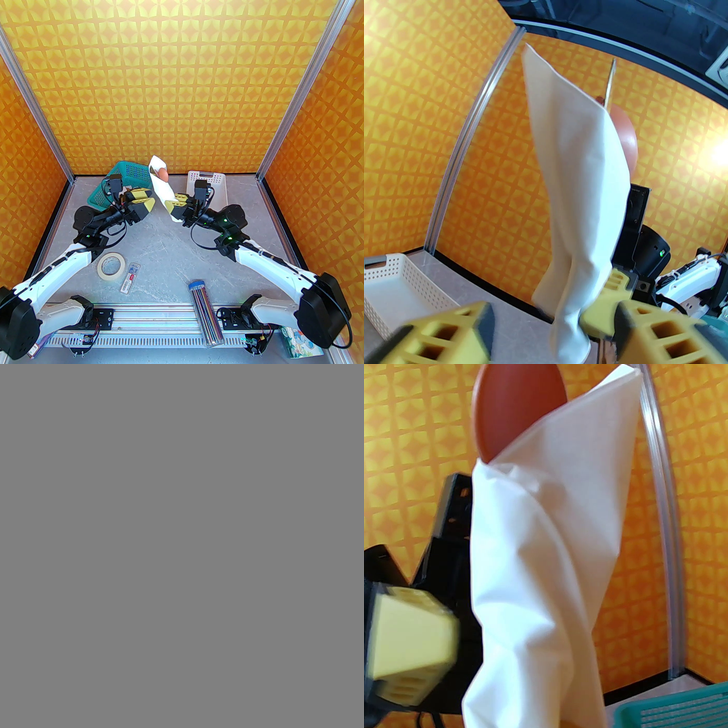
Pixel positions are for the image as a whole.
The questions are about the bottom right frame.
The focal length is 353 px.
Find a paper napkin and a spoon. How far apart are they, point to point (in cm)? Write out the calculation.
Paper napkin: at (545, 578), depth ≈ 8.0 cm
Spoon: at (519, 401), depth ≈ 8.8 cm
Gap in the image plane ≈ 4.7 cm
Depth gap = 8.8 − 8.0 = 0.8 cm
Total distance = √(gap in the image plane² + depth gap²) = √(4.7² + 0.8²) = 4.8 cm
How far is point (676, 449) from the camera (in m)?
0.726
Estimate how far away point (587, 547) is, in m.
0.088
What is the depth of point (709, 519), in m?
0.671
